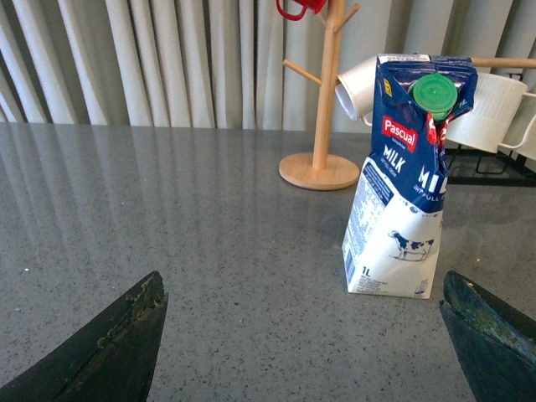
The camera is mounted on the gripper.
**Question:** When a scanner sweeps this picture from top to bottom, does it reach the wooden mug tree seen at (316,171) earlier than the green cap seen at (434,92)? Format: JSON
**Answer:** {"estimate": "no"}

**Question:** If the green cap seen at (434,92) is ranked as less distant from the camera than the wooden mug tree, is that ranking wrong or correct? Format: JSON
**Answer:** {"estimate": "correct"}

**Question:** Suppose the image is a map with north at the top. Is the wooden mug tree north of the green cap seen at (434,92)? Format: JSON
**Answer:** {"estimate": "no"}

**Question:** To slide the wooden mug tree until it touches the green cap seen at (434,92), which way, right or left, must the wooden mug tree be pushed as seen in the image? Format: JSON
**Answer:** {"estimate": "right"}

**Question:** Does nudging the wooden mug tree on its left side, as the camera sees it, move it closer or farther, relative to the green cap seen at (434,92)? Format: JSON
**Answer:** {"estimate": "closer"}

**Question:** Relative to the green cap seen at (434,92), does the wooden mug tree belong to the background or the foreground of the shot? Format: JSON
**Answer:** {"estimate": "the background"}

